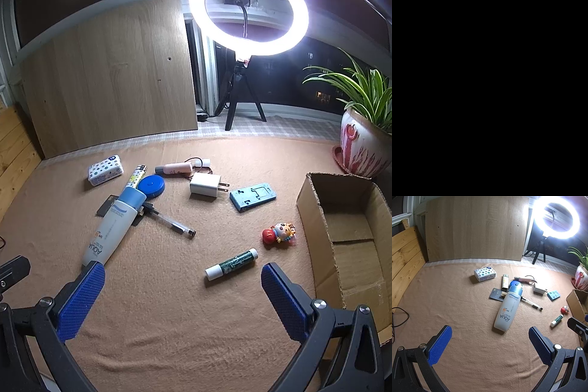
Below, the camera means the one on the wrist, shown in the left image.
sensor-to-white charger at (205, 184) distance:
0.303 m
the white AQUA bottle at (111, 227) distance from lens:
0.248 m
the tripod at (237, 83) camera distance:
0.414 m
